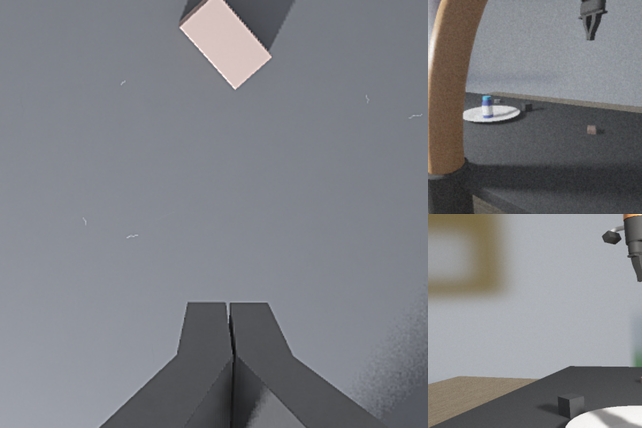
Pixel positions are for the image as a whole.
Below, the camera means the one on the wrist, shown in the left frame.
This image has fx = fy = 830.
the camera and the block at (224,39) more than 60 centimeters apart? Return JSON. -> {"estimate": false}
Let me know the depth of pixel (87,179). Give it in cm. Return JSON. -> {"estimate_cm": 44.2}
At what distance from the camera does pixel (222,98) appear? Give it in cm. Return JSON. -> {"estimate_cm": 43.1}
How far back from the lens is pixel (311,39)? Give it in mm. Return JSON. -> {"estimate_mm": 423}
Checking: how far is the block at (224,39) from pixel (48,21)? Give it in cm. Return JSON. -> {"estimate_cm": 8.9}
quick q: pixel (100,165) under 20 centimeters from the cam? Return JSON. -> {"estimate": false}
